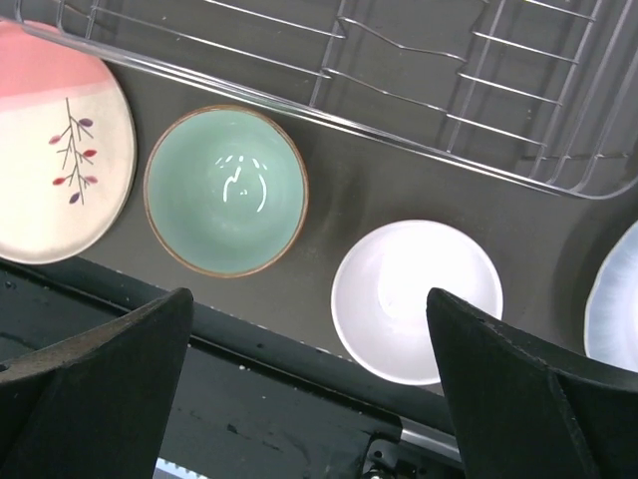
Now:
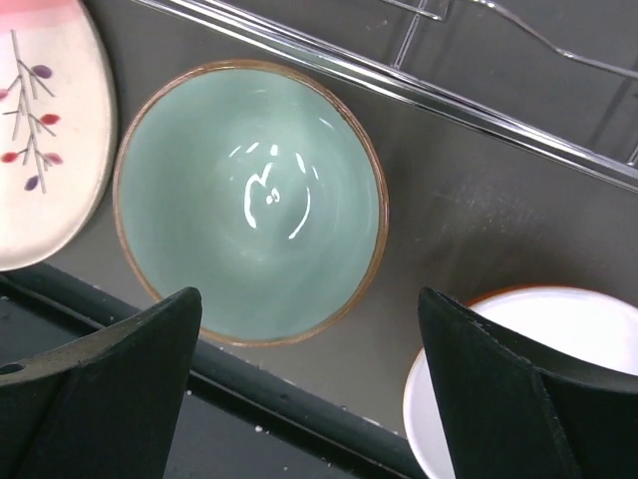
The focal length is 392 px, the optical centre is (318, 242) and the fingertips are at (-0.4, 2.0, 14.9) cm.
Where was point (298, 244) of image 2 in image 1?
[260, 218]
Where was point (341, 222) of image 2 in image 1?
[284, 202]
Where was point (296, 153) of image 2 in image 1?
[255, 160]
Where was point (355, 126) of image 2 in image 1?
[290, 143]
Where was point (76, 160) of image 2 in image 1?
[107, 179]
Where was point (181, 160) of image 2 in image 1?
[185, 167]
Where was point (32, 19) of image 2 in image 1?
[80, 90]
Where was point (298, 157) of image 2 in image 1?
[256, 162]
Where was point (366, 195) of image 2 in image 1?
[298, 185]
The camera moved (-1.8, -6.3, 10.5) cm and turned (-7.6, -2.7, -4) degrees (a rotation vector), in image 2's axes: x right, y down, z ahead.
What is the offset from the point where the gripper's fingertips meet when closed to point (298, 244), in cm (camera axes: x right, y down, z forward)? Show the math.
Match in image 1: (260, 218)
Lens distortion: small
Without the rotation = (260, 218) rotated by (7.6, 2.7, 4) degrees = (282, 162)
Shift in y = 162 - 244 = -82 px
Pixels from centre = 162 - 242 = -80 px
Depth = (focal length * move down - pixels from centre * move ahead) / shift = (392 * (-6.3) - (-80) * 10.5) / (-82) = (-2469.6 - (-840)) / (-82) = -1629.6 / (-82) = 19.9 cm
Right of the camera = (x - centre x) * depth / focal length = (298 - 318) * 19.9 / 392 = -1.0 cm
Down from the camera = (y - centre y) * depth / focal length = (244 - 242) * 19.9 / 392 = 0.1 cm
From the fingertips = (right, down, depth) - fingertips = (-1.0, 0.1, 19.9) - (-0.4, 2.0, 14.9) = (-0.6, -1.9, 5.0) cm
Would closing now pinch that exact spot? no
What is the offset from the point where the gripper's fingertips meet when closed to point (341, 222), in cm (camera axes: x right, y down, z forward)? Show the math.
Match in image 1: (284, 202)
Lens distortion: small
Without the rotation = (284, 202) rotated by (7.6, 2.7, 4) degrees = (307, 147)
Shift in y = 147 - 222 = -75 px
Pixels from centre = 147 - 242 = -95 px
Depth = (focal length * move down - pixels from centre * move ahead) / shift = (392 * (-6.3) - (-95) * 10.5) / (-75) = (-2469.6 - (-997.5)) / (-75) = -1472.1 / (-75) = 19.6 cm
Right of the camera = (x - centre x) * depth / focal length = (341 - 318) * 19.6 / 392 = 1.2 cm
Down from the camera = (y - centre y) * depth / focal length = (222 - 242) * 19.6 / 392 = -1.0 cm
From the fingertips = (right, down, depth) - fingertips = (1.2, -1.0, 19.6) - (-0.4, 2.0, 14.9) = (1.6, -3.0, 4.7) cm
Would closing now pinch that exact spot? no
